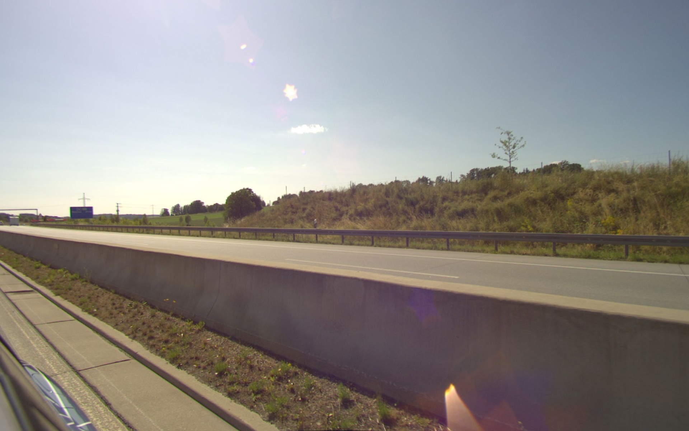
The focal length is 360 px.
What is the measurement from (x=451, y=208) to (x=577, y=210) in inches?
247

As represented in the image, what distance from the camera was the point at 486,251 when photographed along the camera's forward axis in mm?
13951

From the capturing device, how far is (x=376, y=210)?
81.7ft

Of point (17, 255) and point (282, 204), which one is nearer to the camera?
point (17, 255)

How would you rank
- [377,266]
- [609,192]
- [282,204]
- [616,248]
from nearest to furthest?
1. [377,266]
2. [616,248]
3. [609,192]
4. [282,204]

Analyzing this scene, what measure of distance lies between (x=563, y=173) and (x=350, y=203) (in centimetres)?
1421

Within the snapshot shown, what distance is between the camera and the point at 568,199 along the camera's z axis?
1808cm

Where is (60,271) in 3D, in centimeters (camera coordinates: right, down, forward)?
(-751, 150, 966)

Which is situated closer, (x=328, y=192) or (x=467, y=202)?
(x=467, y=202)

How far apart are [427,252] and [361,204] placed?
526 inches

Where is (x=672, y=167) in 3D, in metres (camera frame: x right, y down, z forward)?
(15.28, -2.06, 16.42)

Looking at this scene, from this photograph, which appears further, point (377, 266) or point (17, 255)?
point (17, 255)

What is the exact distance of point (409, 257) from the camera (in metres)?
12.2

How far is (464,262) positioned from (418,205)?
39.6 ft

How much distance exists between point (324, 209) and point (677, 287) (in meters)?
23.5

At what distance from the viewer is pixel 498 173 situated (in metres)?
21.6

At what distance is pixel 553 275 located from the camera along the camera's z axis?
7951 mm

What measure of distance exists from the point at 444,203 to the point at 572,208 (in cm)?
725

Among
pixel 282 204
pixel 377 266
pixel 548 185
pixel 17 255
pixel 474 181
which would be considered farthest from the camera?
pixel 282 204

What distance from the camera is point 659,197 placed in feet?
50.3

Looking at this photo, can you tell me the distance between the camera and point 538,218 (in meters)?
17.7

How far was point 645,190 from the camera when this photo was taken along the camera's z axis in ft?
52.1

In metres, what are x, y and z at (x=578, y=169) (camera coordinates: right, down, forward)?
(12.59, -2.30, 18.81)
